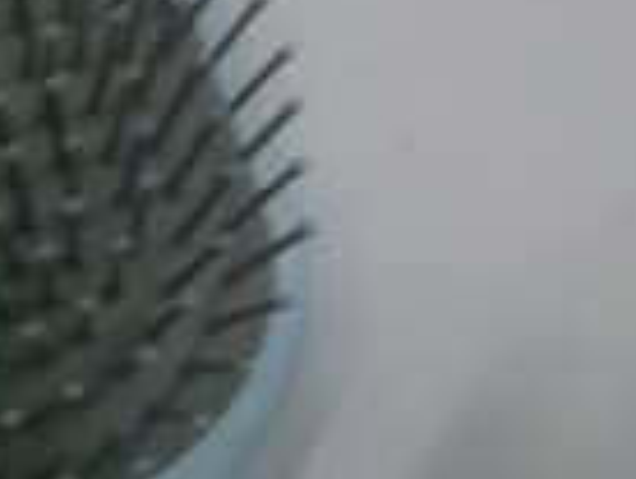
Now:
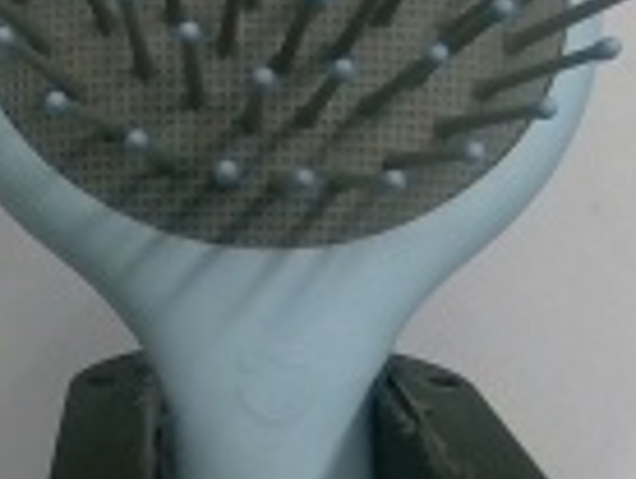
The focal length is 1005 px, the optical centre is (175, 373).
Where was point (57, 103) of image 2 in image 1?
moved
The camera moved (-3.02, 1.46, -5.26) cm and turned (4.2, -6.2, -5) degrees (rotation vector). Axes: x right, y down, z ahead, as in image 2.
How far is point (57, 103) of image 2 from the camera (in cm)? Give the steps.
Same point in image 1: it moved, so can't triangulate
Estimated depth ≈ 7.8 cm
